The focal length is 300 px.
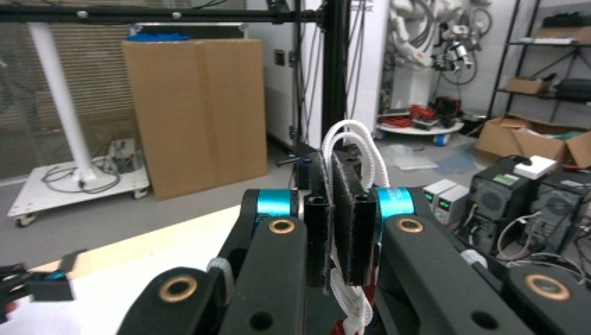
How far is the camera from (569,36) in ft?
7.554

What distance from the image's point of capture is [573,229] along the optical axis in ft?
4.313

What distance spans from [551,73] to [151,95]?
10.324 ft

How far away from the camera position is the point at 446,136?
2.765m

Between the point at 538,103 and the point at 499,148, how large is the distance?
80.2 cm

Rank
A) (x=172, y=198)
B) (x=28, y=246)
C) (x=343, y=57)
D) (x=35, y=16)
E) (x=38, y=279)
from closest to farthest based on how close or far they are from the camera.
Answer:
(x=38, y=279) < (x=35, y=16) < (x=343, y=57) < (x=28, y=246) < (x=172, y=198)

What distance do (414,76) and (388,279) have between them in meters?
3.002

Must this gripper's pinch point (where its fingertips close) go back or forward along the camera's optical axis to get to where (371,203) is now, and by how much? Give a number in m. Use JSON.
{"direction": "back", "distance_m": 0.030}

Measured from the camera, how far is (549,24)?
241.3 centimetres

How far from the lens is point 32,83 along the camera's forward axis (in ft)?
6.282

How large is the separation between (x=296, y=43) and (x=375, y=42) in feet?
4.413

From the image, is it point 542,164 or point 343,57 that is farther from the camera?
point 542,164

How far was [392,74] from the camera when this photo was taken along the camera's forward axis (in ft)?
9.611

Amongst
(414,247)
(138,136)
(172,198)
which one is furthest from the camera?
(138,136)

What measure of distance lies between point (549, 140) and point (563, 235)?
3.112 feet

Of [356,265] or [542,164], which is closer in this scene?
[356,265]

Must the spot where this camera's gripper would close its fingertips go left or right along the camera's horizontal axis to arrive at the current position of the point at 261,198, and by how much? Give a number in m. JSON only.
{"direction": "left", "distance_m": 0.019}

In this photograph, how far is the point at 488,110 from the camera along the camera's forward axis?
281.4 cm

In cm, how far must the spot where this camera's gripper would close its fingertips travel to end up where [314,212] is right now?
2.8

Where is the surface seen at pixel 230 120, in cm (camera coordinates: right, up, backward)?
(-40.3, 29.7, -190.6)

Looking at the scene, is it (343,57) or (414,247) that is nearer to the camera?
(414,247)

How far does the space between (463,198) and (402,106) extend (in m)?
1.553

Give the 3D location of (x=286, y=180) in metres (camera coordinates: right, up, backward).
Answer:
(-0.058, -0.090, -2.126)

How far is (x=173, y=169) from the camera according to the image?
1.854 meters

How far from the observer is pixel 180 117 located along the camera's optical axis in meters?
1.759

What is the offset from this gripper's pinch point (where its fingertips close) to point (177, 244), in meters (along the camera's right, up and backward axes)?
(-0.197, -0.115, -0.372)

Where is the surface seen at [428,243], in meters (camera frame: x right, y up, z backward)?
(0.029, -0.016, -0.065)
